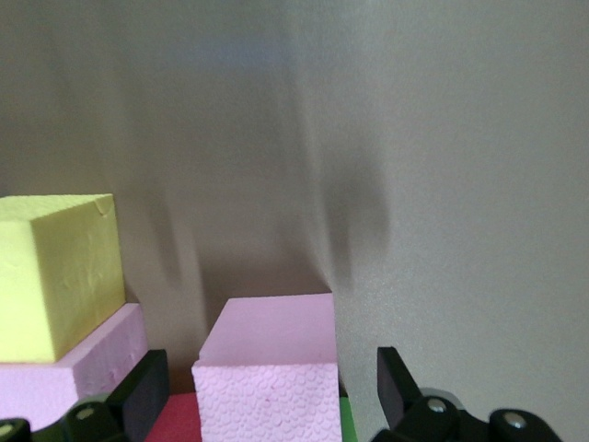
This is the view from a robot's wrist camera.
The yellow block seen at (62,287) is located 10 cm from the end effector's fingertips.
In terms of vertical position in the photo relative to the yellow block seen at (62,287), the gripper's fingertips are further down.
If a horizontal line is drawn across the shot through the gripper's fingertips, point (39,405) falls below it.
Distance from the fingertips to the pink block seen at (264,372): 3 cm.
